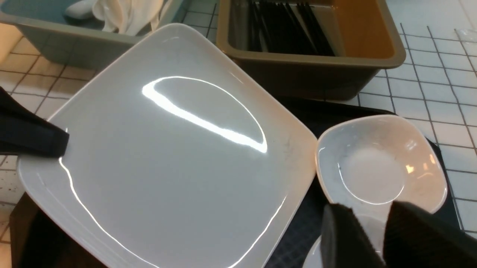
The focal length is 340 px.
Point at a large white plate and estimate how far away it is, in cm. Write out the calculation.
Location: (173, 189)
Endpoints: (83, 88), (270, 254)
Span in pixels = √((270 - 83)² + (254 - 88)²) = 250 px
Real span ≈ 22.3 cm
Depth = focal length × real span / span in pixels = 340 × 22.3 / 250 = 30.3 cm
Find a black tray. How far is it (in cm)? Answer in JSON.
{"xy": [320, 114], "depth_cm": 46.2}
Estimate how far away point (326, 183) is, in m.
0.365
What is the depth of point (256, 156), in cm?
34.2
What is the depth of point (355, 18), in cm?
54.8
